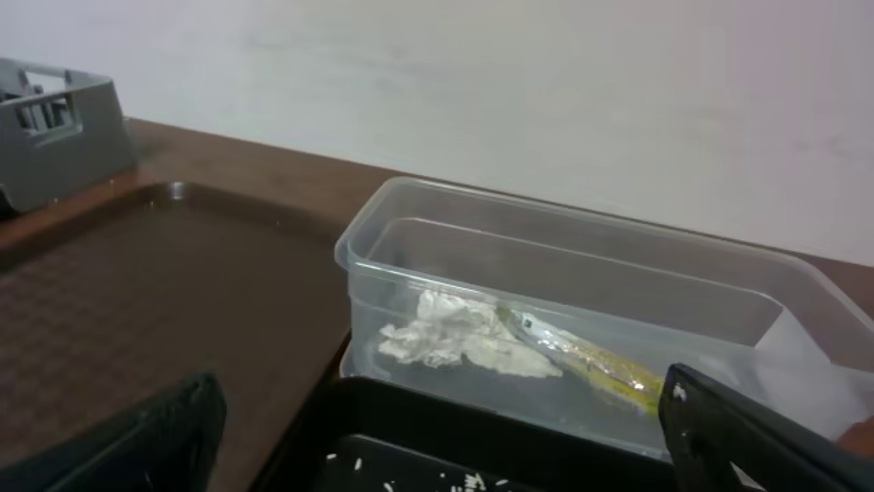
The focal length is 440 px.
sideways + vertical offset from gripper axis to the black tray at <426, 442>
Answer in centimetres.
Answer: left by 0.4 centimetres; down by 14.1 centimetres
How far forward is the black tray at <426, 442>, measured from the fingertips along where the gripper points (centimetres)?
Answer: 11.4 centimetres
